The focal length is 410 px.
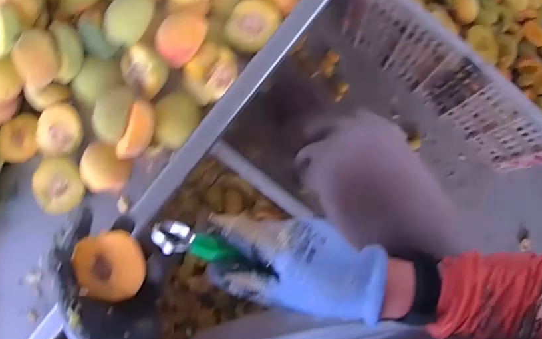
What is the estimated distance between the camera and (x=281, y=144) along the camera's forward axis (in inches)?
31.51

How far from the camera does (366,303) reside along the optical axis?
0.286m

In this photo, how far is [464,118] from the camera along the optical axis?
0.783 metres

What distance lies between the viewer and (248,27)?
43.9 cm

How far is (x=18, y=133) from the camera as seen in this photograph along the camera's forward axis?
0.431 meters

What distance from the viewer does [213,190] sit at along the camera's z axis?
0.642m

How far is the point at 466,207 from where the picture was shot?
2.979 ft

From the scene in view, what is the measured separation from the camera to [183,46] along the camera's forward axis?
41.1 centimetres

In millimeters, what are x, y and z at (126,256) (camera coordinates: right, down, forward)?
(-114, 72, 309)

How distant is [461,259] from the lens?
298mm
